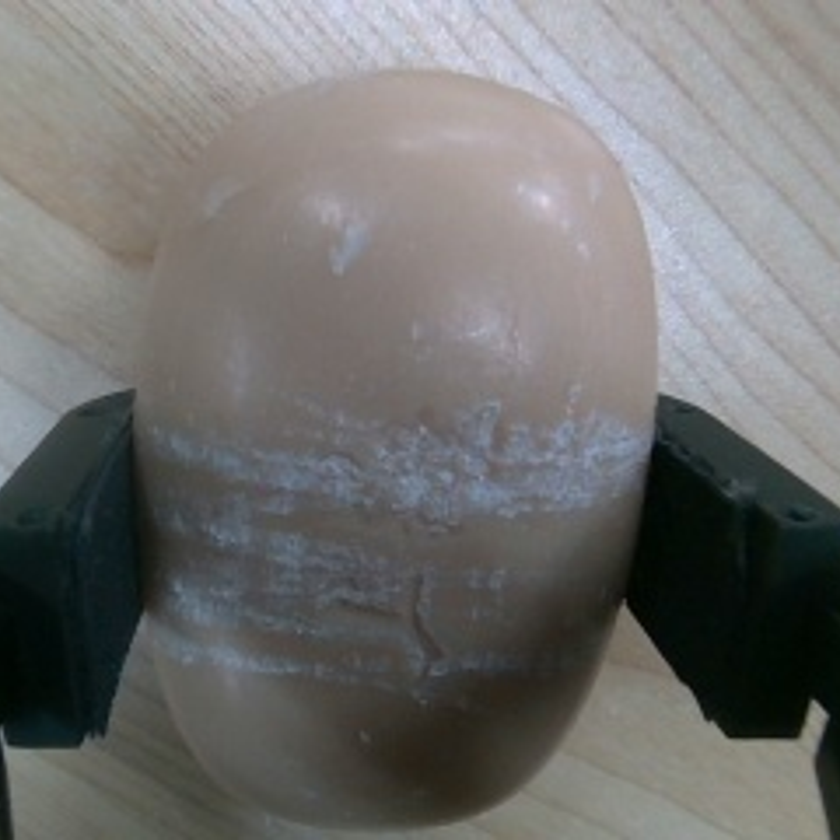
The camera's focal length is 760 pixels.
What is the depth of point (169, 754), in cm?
12.2
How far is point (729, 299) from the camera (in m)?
0.101
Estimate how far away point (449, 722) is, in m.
0.072
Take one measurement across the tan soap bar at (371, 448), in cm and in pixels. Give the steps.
Actual size ~ 4.7 cm
Edges: (137, 422), (641, 478)
Size in the image = sqrt((641 - 137)**2 + (478 - 422)**2) = 507 px
